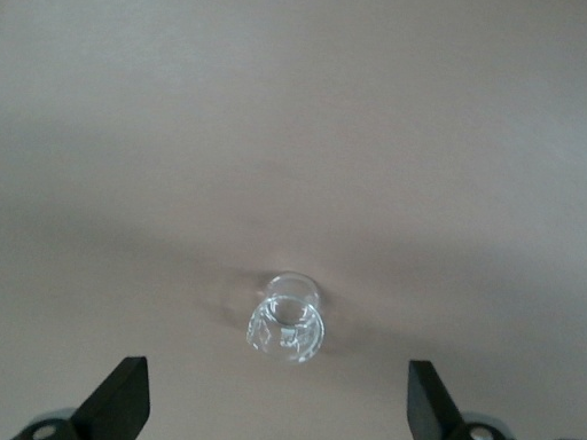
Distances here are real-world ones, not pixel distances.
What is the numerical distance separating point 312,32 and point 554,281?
258 mm

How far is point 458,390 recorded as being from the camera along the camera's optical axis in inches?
13.72

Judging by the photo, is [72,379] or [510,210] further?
[72,379]

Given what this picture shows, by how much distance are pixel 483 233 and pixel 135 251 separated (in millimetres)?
264

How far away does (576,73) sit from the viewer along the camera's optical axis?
0.987ft

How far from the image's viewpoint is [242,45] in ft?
1.033

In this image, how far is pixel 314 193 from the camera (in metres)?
0.330

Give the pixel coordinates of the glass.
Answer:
(286,315)

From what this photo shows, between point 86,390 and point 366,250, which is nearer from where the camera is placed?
point 366,250

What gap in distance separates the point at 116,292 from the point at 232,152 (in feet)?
0.474

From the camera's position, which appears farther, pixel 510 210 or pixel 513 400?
pixel 513 400

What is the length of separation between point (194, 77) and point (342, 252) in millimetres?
169

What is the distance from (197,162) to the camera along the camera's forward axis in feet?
1.089

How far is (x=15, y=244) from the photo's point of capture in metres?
0.354

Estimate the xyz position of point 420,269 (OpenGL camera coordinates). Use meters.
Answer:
(0.096, -0.038, -0.334)

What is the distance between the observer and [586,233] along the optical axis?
1.049 feet

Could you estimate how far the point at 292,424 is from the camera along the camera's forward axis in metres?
0.364

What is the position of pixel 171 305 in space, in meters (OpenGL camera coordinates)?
(-0.095, -0.067, -0.353)
